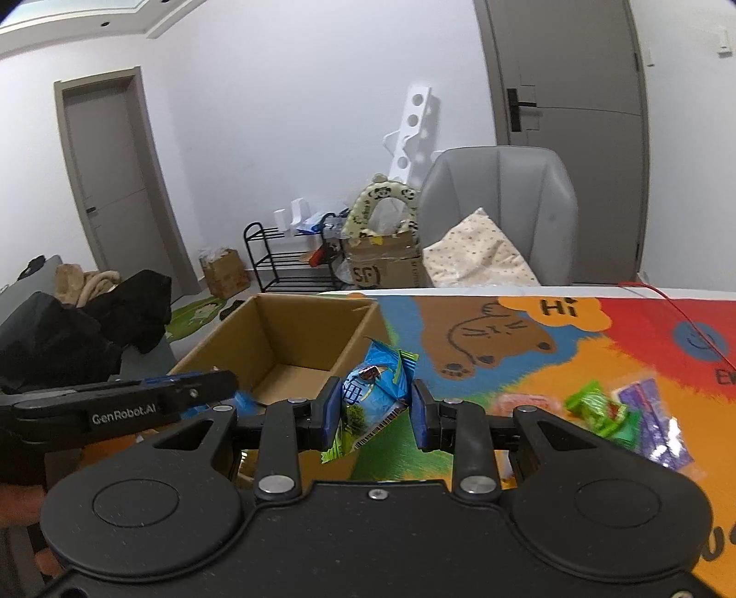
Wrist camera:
**Camera-to-blue bag at column 375, row 386 range?**
I'd say 13.6 centimeters.

**what is distance of the spot at pixel column 612, row 384 to the camera**
I'd say 29.6 centimeters.

**Say the depth of the spot at pixel column 94, row 246.**
It's about 173.4 centimeters away.

**Estimate how far from the lens the spot at pixel column 135, row 291 is.**
It's 129.0 centimeters away.

**Where along the depth axis is the spot at pixel column 203, row 301, counting from the camera?**
Roughly 252.4 centimeters from the viewpoint.

**What distance separates the spot at pixel column 417, row 44 from the camera?**
About 143.5 centimeters.

**What's the z-distance of the spot at pixel column 214, row 443 from the camera?**
The spot at pixel column 214, row 443 sits about 7.0 centimeters away.

**Where along the depth axis is the spot at pixel column 472, row 293, counting from the camera?**
The camera is 51.2 centimeters from the spot at pixel column 472, row 293.

